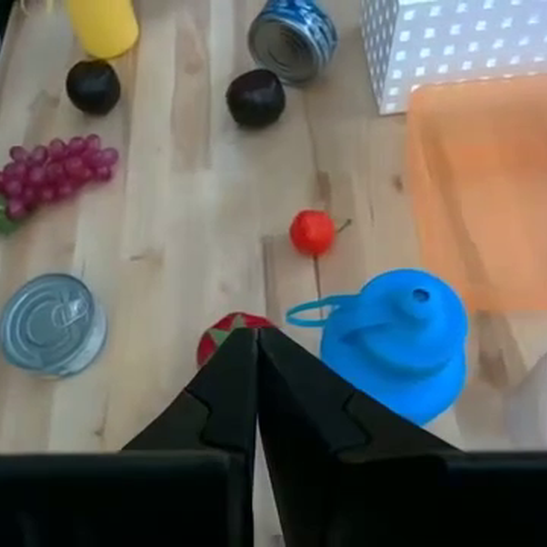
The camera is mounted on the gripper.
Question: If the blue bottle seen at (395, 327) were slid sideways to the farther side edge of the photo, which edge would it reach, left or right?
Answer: Left

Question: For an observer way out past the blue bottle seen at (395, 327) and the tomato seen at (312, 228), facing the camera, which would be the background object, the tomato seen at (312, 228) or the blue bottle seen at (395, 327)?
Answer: The blue bottle

